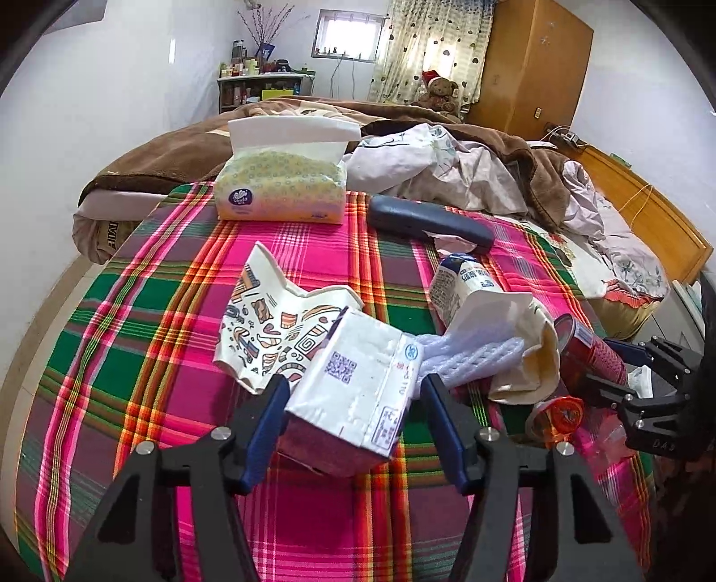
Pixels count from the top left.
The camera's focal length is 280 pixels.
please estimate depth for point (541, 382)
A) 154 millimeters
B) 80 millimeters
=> A)
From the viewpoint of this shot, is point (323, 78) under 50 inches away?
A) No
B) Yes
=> A)
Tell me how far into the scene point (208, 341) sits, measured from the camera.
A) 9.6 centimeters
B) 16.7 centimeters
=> B)
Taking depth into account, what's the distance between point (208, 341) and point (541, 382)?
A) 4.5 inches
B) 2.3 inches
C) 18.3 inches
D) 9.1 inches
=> D)
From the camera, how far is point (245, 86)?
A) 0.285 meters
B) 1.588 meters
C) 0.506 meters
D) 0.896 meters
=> B)
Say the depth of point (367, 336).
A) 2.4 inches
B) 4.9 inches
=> B)
